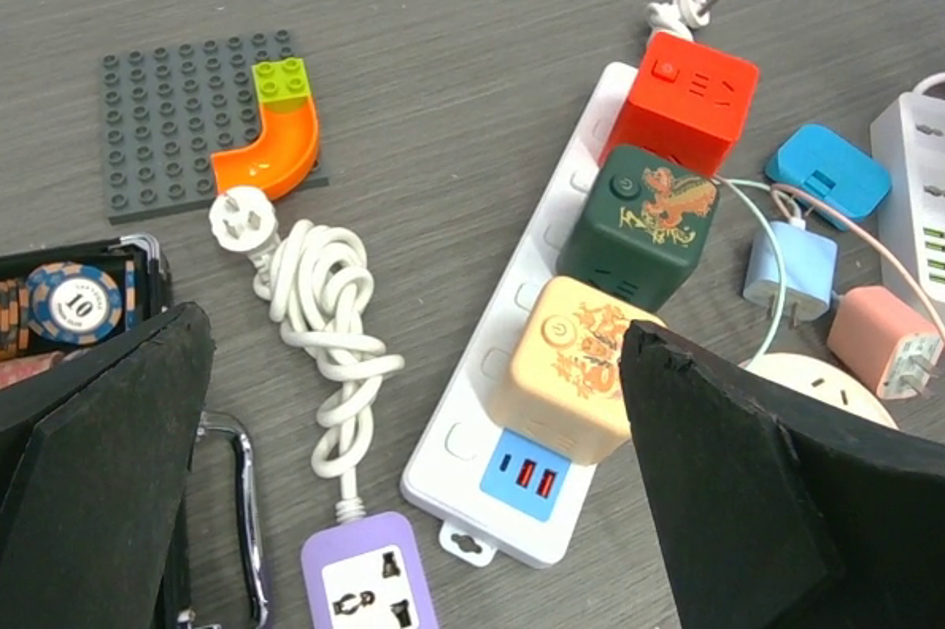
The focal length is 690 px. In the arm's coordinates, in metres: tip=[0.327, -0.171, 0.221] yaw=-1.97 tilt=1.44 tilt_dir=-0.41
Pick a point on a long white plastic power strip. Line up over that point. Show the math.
Long white plastic power strip: at (488, 526)
Going straight down, the gripper lands at: (397, 511)
Error right in the picture ~ 0.039 m
Error up in the picture ~ -0.006 m
Picture right, in the arm's axes = (cos(yaw), sin(yaw)) = (cos(-1.97), sin(-1.97)) = (-0.389, -0.921)
Picture up, in the arm's axes = (-sin(yaw), cos(yaw)) = (0.921, -0.389)
Move = error right * picture right + error up * picture up = 0.039 * (-0.389, -0.921) + (-0.006) * (0.921, -0.389) = (-0.021, -0.034) m
Target = tip + move = (0.327, -0.171) + (-0.021, -0.034) = (0.306, -0.205) m
Distance to move = sqrt((-0.021)**2 + (-0.034)**2) = 0.040 m
Lined up already (within 0.02 m)? 0.040 >= 0.02, so no
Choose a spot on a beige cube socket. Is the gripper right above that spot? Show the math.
Beige cube socket: at (555, 402)
Going straight down, the gripper lands at: (397, 511)
Error right in the picture ~ 0.060 m
Error up in the picture ~ 0.030 m
Picture right, in the arm's axes = (cos(yaw), sin(yaw)) = (cos(-1.97), sin(-1.97)) = (-0.389, -0.921)
Picture up, in the arm's axes = (-sin(yaw), cos(yaw)) = (0.921, -0.389)
Move = error right * picture right + error up * picture up = 0.060 * (-0.389, -0.921) + 0.030 * (0.921, -0.389) = (0.004, -0.067) m
Target = tip + move = (0.327, -0.171) + (0.004, -0.067) = (0.331, -0.238) m
Distance to move = sqrt(0.004**2 + (-0.067)**2) = 0.067 m
Lined up (within 0.02 m)? 0.067 >= 0.02, so no
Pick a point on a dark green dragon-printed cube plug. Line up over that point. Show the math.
Dark green dragon-printed cube plug: at (642, 224)
Going straight down, the gripper lands at: (397, 511)
Error right in the picture ~ 0.108 m
Error up in the picture ~ 0.112 m
Picture right, in the arm's axes = (cos(yaw), sin(yaw)) = (cos(-1.97), sin(-1.97)) = (-0.389, -0.921)
Picture up, in the arm's axes = (-sin(yaw), cos(yaw)) = (0.921, -0.389)
Move = error right * picture right + error up * picture up = 0.108 * (-0.389, -0.921) + 0.112 * (0.921, -0.389) = (0.061, -0.143) m
Target = tip + move = (0.327, -0.171) + (0.061, -0.143) = (0.388, -0.314) m
Distance to move = sqrt(0.061**2 + (-0.143)**2) = 0.155 m
Lined up already (within 0.02 m)? 0.155 >= 0.02, so no
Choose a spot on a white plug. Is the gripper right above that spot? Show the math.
White plug: at (937, 227)
Going straight down, the gripper lands at: (397, 511)
Error right in the picture ~ 0.310 m
Error up in the picture ~ 0.157 m
Picture right, in the arm's axes = (cos(yaw), sin(yaw)) = (cos(-1.97), sin(-1.97)) = (-0.389, -0.921)
Picture up, in the arm's axes = (-sin(yaw), cos(yaw)) = (0.921, -0.389)
Move = error right * picture right + error up * picture up = 0.310 * (-0.389, -0.921) + 0.157 * (0.921, -0.389) = (0.024, -0.347) m
Target = tip + move = (0.327, -0.171) + (0.024, -0.347) = (0.351, -0.518) m
Distance to move = sqrt(0.024**2 + (-0.347)**2) = 0.348 m
Lined up (within 0.02 m)? 0.348 >= 0.02, so no
